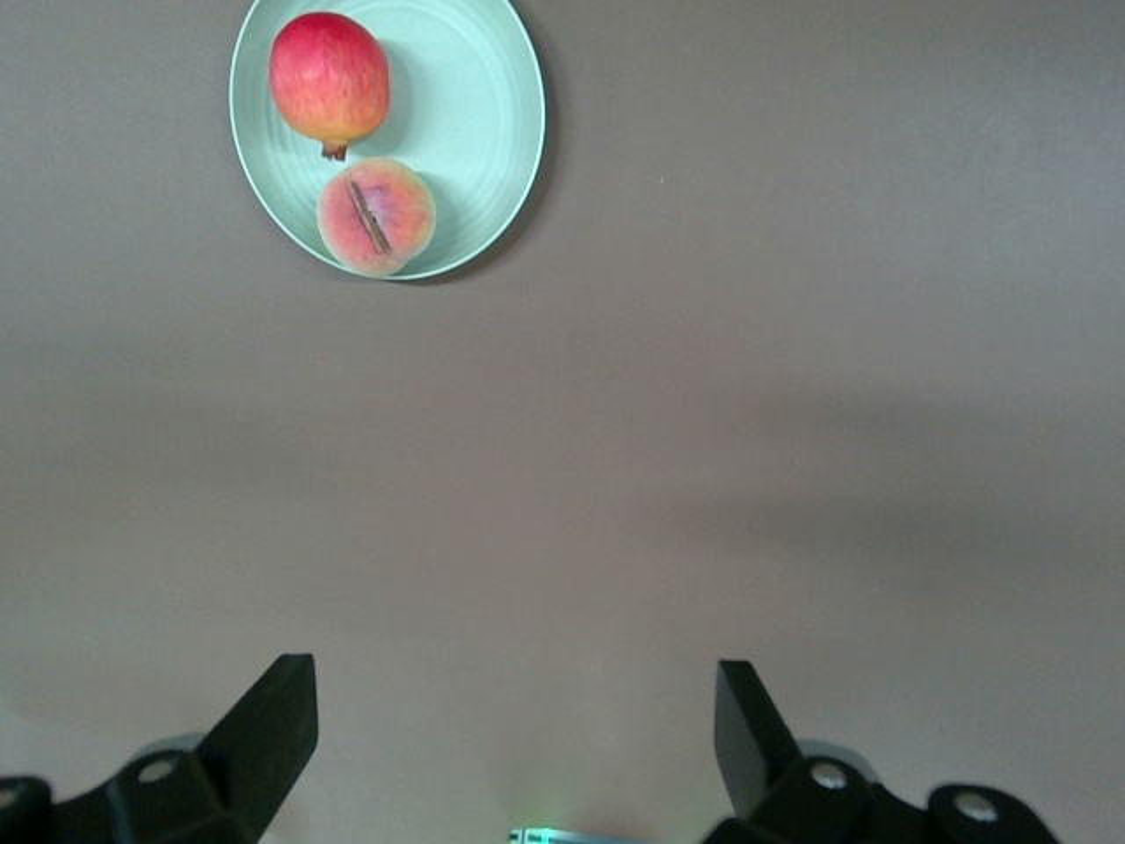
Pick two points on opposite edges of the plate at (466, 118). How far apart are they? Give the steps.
Actual span ≈ 22.7 cm
Edge pixels: (234, 139), (544, 139)
Span in pixels = 544 − 234 = 310 px
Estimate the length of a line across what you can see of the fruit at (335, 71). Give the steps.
Actual span ≈ 8.1 cm
Edge pixels: (286, 121), (372, 35)
Span in pixels = √((372 − 286)² + (121 − 35)²) = 122 px
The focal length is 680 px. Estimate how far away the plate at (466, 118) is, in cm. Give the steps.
Depth = focal length × actual span / span in pixels = 680 × 22.7 / 310 = 49.8 cm
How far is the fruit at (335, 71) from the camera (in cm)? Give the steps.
Depth = focal length × actual span / span in pixels = 680 × 8.1 / 122 = 45.1 cm
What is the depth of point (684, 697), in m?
0.613
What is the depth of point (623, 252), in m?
0.516
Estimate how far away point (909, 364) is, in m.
0.522
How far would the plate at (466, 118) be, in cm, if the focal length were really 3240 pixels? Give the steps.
Depth = focal length × actual span / span in pixels = 3240 × 22.7 / 310 = 237.3 cm
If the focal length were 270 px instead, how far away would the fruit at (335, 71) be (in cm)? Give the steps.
Depth = focal length × actual span / span in pixels = 270 × 8.1 / 122 = 17.9 cm
